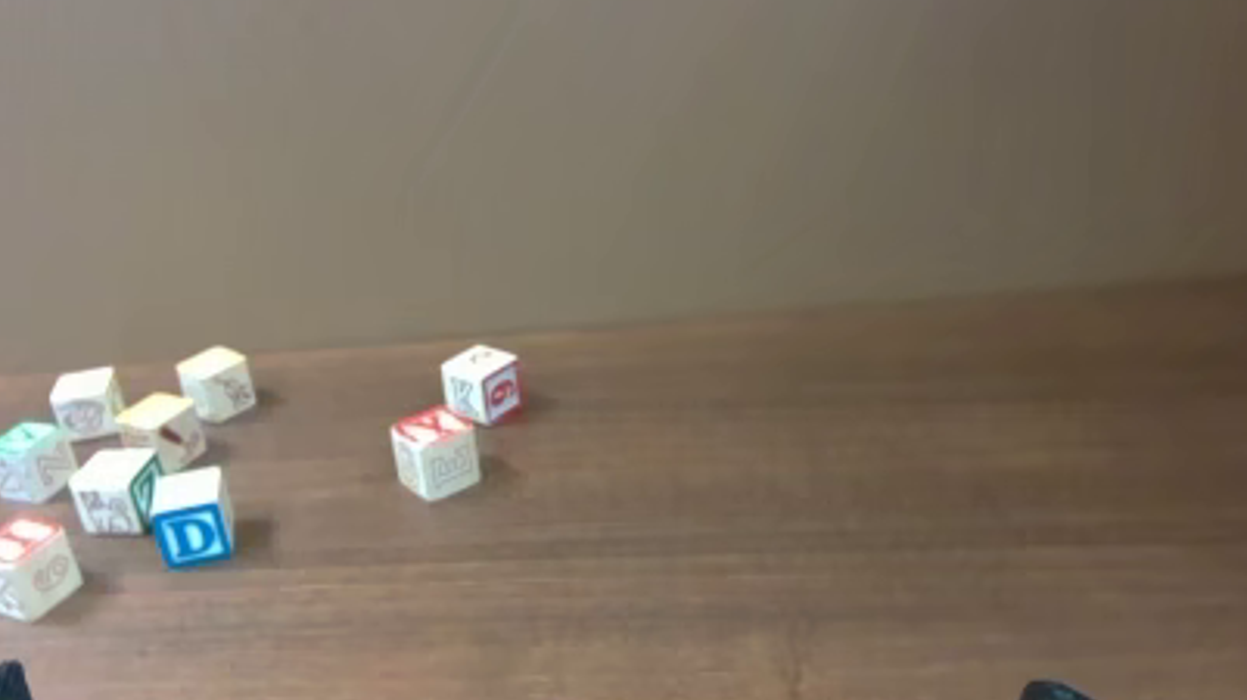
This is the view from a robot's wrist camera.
object width the blue-marked cube at pixel 194,502	34 mm.
lens-to-pale block at pixel 20,561 distance	414 mm.
